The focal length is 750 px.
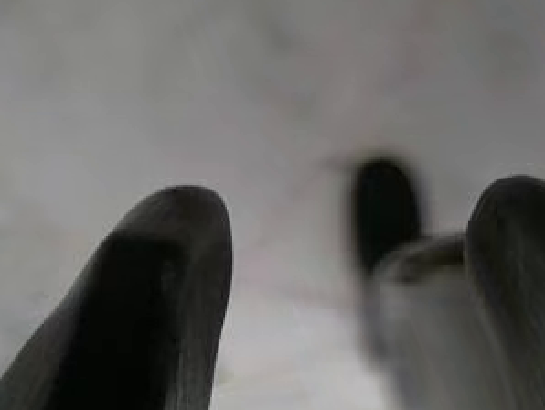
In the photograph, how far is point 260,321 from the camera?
27.60 inches

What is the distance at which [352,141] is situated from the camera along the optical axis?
0.67m

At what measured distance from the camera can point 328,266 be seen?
686 mm

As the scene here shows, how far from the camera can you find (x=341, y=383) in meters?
0.70

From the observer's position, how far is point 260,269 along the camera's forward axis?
69.3 centimetres

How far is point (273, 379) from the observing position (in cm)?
71.0
